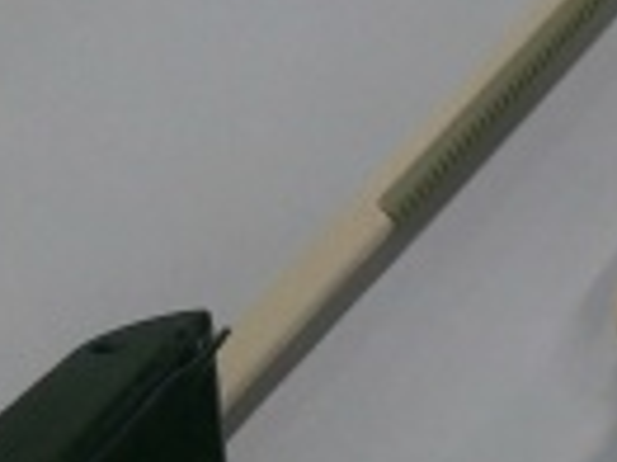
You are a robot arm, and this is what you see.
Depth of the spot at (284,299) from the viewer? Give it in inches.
Depth: 7.6 inches.
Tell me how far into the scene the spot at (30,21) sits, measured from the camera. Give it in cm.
I'd estimate 26.1 centimetres.
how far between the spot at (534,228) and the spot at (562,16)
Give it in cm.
That's roughly 5.5 centimetres.
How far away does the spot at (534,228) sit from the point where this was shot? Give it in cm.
I'd estimate 19.0 centimetres.
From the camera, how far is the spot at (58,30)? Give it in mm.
The camera is 256 millimetres from the spot at (58,30).
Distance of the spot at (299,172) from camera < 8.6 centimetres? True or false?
false
